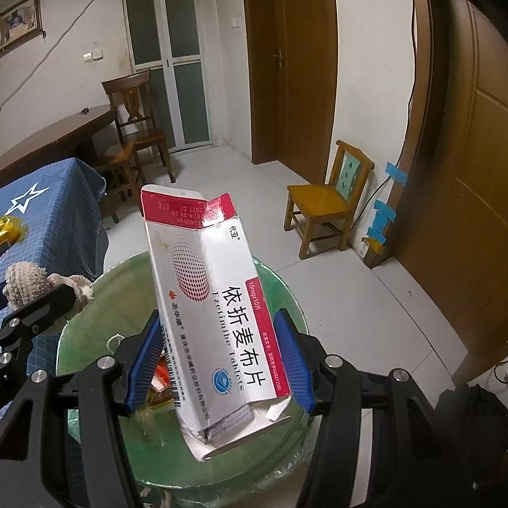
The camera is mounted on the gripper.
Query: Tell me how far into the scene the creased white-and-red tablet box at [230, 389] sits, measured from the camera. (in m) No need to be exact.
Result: It's roughly 0.09 m from the lens.
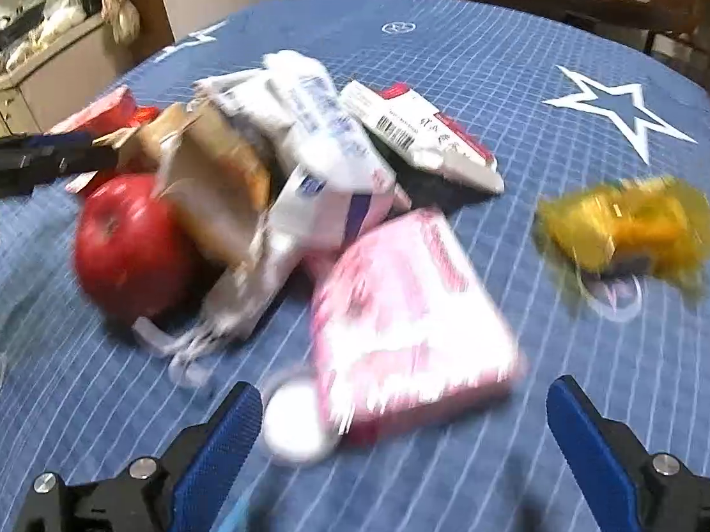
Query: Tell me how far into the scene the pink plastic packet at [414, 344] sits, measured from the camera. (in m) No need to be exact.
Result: It's roughly 0.14 m from the lens.
